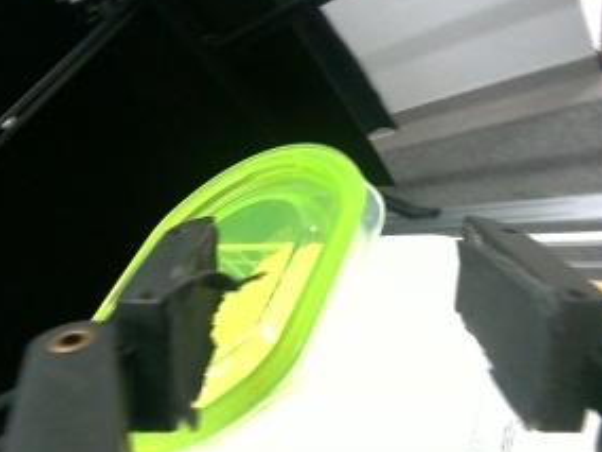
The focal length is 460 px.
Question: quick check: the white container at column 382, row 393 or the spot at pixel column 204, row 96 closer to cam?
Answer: The closer one is the white container at column 382, row 393.

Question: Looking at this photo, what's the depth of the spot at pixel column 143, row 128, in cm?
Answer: 120cm.

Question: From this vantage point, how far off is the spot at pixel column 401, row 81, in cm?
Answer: Maybe 181cm.

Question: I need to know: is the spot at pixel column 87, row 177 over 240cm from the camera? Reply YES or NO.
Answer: NO.

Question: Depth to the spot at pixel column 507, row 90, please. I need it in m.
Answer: Estimated at 1.68m.

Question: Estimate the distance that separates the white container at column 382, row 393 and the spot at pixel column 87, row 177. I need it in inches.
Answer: Roughly 37in in a straight line.

